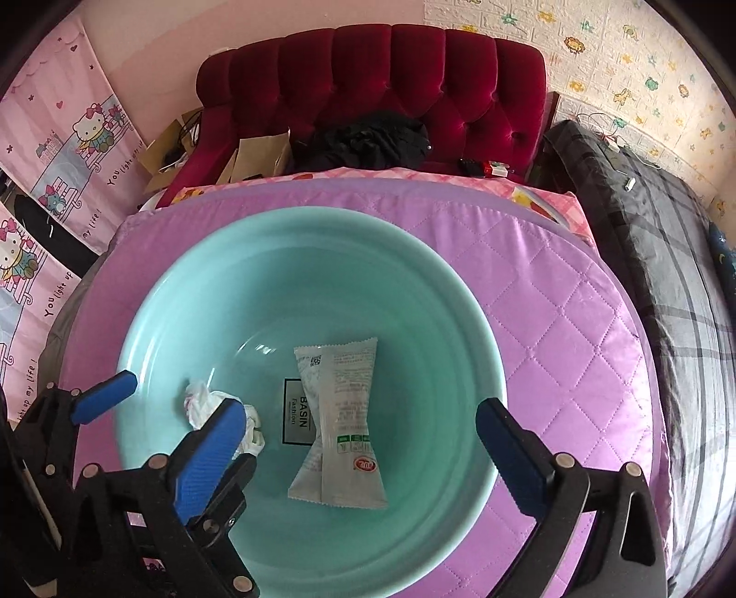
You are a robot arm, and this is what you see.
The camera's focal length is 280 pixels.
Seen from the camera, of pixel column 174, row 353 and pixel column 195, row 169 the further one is pixel column 195, row 169.
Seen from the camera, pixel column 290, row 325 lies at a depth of 9.9 in.
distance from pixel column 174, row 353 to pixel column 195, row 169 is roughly 32.9 in
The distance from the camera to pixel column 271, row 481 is 8.0 in.
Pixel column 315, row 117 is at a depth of 30.4 in.
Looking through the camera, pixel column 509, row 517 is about 6.7 in away.
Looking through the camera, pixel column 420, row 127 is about 27.1 in away.
